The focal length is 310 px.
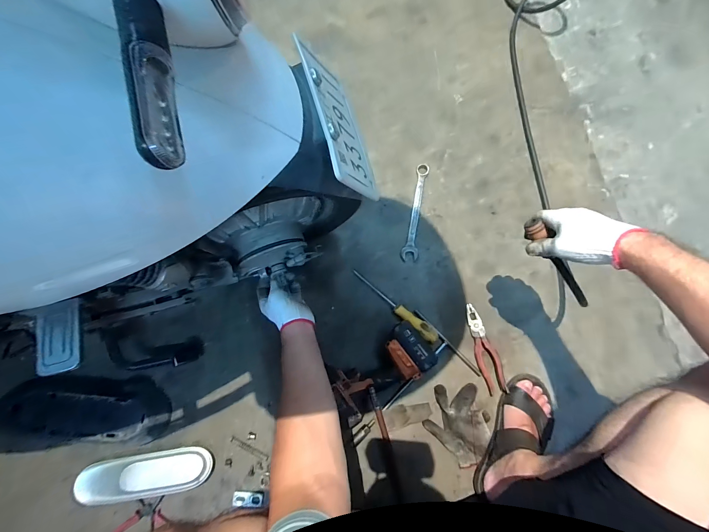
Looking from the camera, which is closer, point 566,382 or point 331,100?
point 331,100

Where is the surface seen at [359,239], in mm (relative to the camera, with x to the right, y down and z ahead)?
(13, -65, 757)

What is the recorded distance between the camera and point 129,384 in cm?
65.2

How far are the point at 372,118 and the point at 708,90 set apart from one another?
113.3 centimetres

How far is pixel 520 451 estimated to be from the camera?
0.555 metres

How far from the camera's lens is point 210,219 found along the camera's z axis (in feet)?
0.963

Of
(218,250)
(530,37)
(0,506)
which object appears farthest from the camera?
(530,37)

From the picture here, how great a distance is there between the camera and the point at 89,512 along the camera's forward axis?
63.3cm

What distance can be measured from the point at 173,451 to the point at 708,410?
838 millimetres

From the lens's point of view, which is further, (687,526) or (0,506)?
(0,506)

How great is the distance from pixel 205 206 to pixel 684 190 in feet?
4.003

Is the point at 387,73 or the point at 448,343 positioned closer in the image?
the point at 448,343

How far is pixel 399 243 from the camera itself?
2.482ft

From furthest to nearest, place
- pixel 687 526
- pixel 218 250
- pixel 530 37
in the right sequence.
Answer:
pixel 530 37, pixel 218 250, pixel 687 526

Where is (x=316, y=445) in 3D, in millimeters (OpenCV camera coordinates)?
(-47, 223, 381)

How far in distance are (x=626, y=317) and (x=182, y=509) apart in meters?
1.046

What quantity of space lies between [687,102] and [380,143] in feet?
3.332

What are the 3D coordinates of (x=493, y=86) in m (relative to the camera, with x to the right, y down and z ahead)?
(0.399, -0.517, 0.883)

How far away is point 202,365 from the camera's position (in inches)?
27.17

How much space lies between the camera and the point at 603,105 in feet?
3.022

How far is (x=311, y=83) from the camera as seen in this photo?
14.00 inches

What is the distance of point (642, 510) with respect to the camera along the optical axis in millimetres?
335

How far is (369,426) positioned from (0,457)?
0.721 metres
